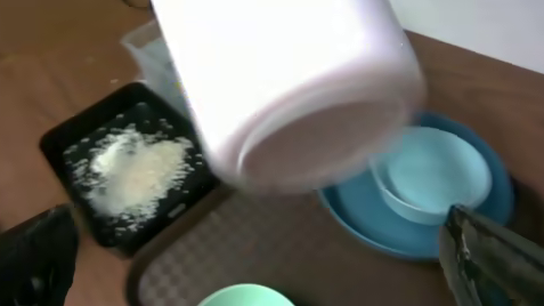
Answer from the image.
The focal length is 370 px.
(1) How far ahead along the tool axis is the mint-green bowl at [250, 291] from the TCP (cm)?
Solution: 16.7 centimetres
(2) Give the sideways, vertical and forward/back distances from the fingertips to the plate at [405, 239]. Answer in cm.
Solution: Right 16.2 centimetres / down 22.8 centimetres / forward 22.9 centimetres
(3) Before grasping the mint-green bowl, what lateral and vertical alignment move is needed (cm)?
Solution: Left 0.4 centimetres / down 23.3 centimetres
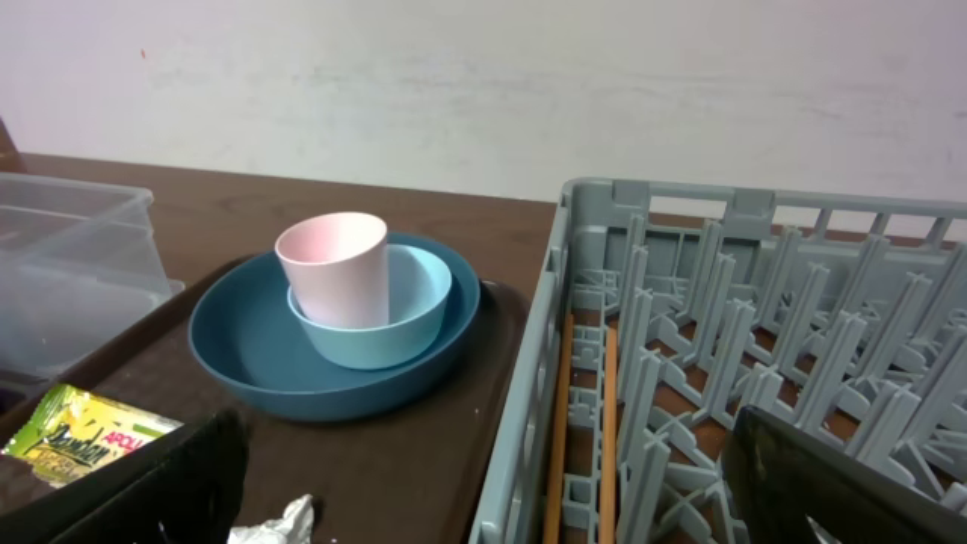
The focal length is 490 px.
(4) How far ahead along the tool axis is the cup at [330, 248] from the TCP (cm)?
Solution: 25.8 centimetres
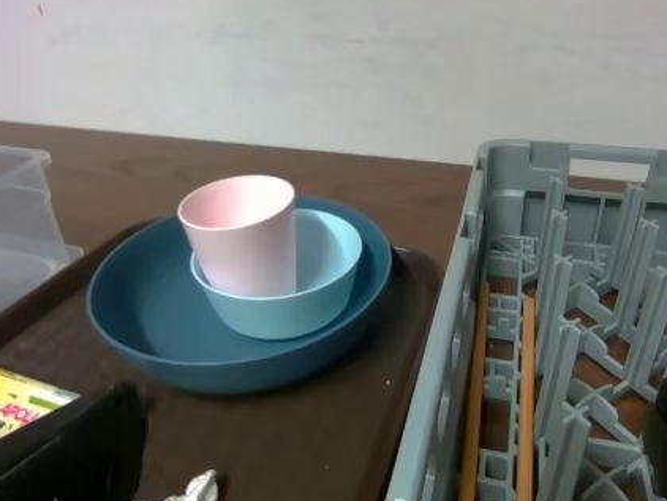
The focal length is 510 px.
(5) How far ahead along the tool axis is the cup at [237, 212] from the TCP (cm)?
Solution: 25.9 centimetres
